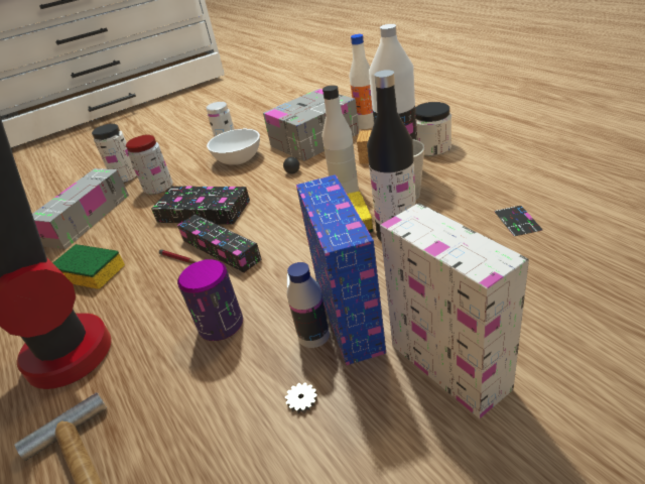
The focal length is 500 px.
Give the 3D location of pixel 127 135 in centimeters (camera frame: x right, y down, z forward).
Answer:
(-60.2, -32.9, 154.8)

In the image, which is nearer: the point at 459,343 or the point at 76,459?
the point at 459,343

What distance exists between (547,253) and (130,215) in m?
0.877

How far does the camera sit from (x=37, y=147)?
158.1 centimetres

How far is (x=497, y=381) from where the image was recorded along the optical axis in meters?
0.587

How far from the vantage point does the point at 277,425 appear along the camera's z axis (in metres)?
0.642

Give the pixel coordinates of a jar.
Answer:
(149, 164)

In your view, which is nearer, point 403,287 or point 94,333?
point 403,287

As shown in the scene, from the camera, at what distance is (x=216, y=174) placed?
1.241m

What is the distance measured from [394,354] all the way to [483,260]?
24.7cm

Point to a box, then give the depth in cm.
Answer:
[79,208], 108.8 cm

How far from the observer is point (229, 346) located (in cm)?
76.6

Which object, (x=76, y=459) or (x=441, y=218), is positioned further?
(x=76, y=459)

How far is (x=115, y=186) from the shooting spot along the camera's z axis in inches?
46.37

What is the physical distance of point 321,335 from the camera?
2.393 ft

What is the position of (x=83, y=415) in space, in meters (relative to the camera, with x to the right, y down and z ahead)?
(-0.324, 0.235, 0.679)

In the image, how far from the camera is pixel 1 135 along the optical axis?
0.613m

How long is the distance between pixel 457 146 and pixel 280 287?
584 millimetres

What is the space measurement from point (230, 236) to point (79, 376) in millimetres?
340
